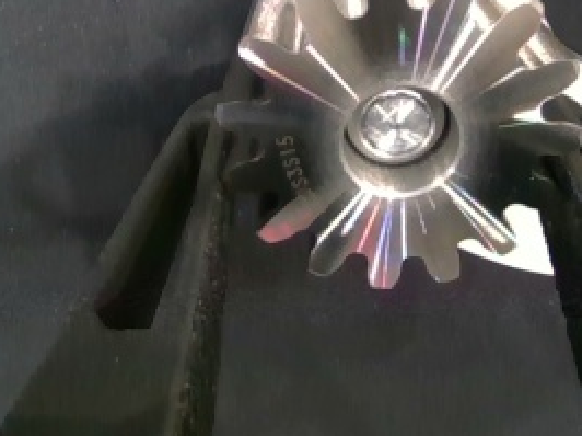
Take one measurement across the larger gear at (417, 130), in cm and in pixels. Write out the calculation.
Actual size ≈ 4.4 cm
Edges: (249, 21), (509, 191)
Apparent size = √((509 − 249)² + (191 − 21)²) = 311 px
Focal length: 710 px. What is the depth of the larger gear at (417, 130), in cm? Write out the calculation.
Depth = focal length × actual size / apparent size = 710 × 4.4 / 311 = 10.0 cm
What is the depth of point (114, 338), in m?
0.075
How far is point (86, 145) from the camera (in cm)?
13.9
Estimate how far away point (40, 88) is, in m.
0.133
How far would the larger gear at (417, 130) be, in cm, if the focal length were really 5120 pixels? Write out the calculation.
Depth = focal length × actual size / apparent size = 5120 × 4.4 / 311 = 72.4 cm
